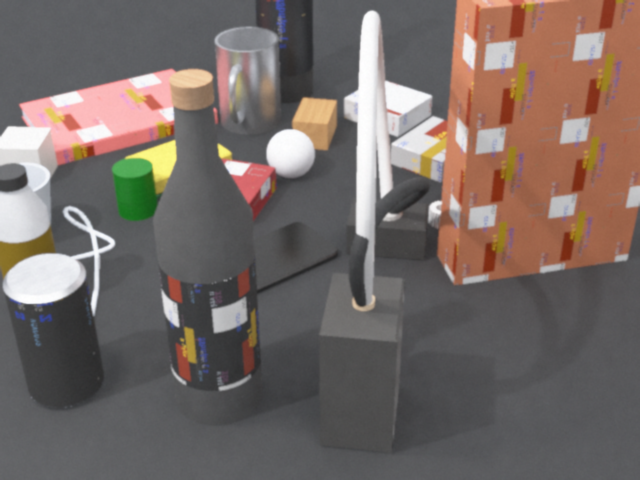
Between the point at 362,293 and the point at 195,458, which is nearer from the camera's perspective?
the point at 362,293

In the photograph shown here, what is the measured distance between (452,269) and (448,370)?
0.447 ft

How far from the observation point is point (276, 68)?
1.205 meters

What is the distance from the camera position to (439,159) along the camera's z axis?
1.116 metres

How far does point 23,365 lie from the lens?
80.6cm

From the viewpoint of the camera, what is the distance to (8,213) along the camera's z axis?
86.2 cm

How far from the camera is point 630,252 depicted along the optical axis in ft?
3.307

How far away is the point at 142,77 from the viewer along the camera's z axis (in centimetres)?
133.0

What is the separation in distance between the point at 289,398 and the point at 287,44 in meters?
0.581

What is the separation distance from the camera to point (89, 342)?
0.802m

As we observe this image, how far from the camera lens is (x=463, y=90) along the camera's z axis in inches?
33.93

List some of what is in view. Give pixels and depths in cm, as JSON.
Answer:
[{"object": "bottle", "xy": [207, 267], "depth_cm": 71.0}, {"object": "book", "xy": [106, 116], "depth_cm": 123.3}]

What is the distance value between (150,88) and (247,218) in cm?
63.7

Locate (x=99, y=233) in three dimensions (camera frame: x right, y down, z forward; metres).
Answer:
(-0.240, -0.007, 1.036)

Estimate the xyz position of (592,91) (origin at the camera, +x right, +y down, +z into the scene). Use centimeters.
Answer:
(24.9, -13.5, 86.8)

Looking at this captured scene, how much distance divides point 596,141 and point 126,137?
587mm

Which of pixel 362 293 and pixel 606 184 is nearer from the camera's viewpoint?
pixel 362 293

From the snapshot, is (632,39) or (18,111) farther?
(18,111)
